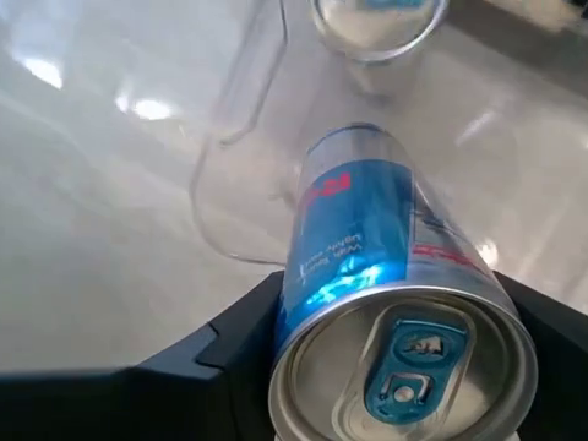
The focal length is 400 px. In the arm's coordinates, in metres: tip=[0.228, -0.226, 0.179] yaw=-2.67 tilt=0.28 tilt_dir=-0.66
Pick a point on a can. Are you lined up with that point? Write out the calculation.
Can: pixel (376, 31)
Where the gripper would land: (397, 219)
Error right in the image ~ -0.015 m
Error up in the image ~ 0.131 m
Image right, in the arm's axes = (cos(yaw), sin(yaw)) = (cos(-2.67), sin(-2.67)) = (-0.891, -0.454)
Image up, in the arm's axes = (-sin(yaw), cos(yaw)) = (0.454, -0.891)
Move = error right * image right + error up * image up = -0.015 * (-0.891, -0.454) + 0.131 * (0.454, -0.891) = (0.073, -0.110) m
Goal = tip + move = (0.228, -0.226) + (0.073, -0.110) = (0.301, -0.336) m
Length of the move = sqrt(0.073**2 + (-0.110)**2) = 0.132 m
Lined up (within 0.02 m)? 0.132 >= 0.02, so no
